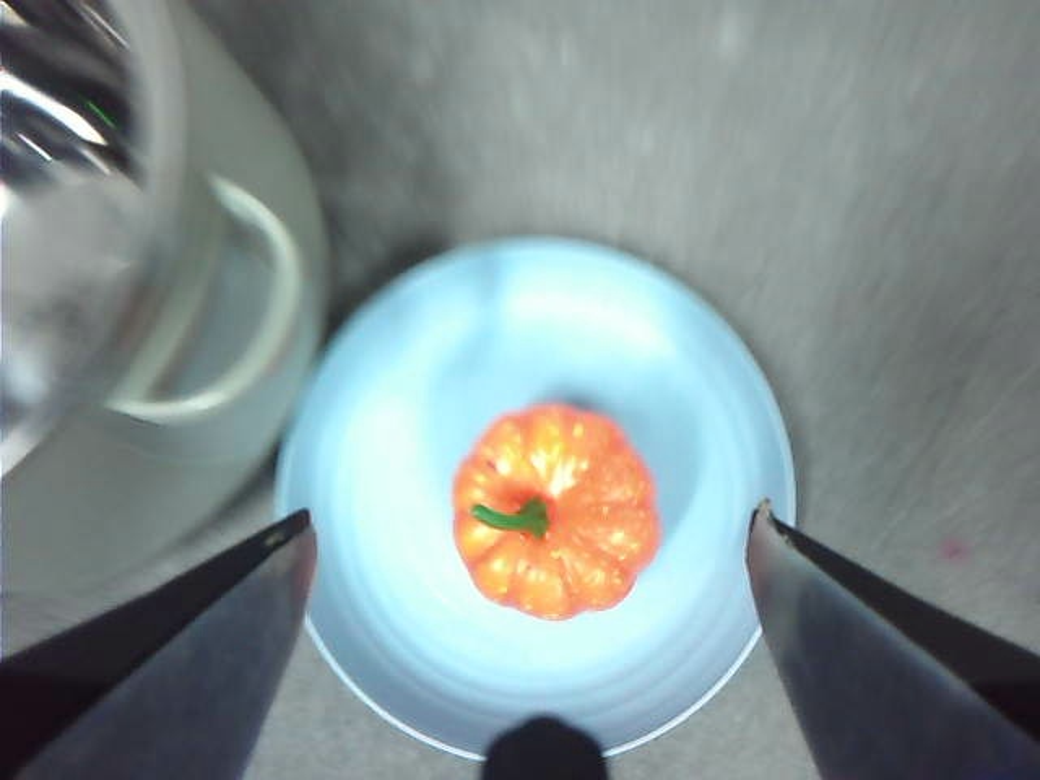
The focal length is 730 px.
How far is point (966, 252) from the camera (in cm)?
31.4
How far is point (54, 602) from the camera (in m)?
0.32
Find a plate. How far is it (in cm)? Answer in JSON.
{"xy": [493, 329], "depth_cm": 32.2}
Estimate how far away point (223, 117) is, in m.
0.22
